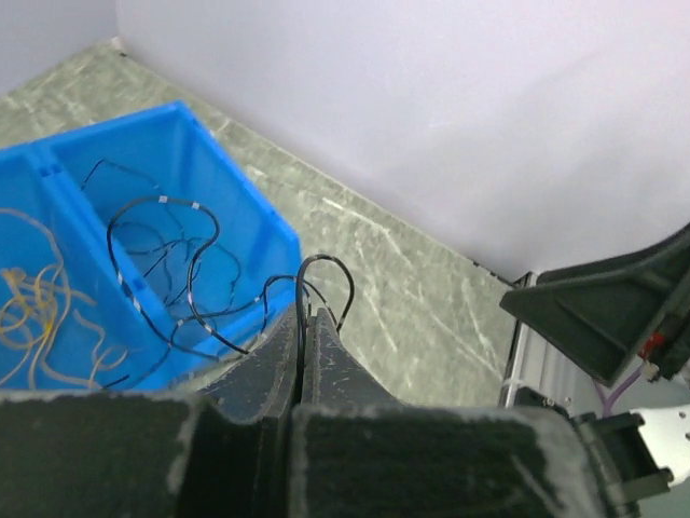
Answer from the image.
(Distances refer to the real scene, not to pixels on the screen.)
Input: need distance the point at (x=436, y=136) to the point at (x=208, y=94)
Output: 0.345m
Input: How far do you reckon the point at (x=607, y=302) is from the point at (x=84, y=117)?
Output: 0.600m
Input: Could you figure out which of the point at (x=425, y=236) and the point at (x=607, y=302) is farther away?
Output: The point at (x=425, y=236)
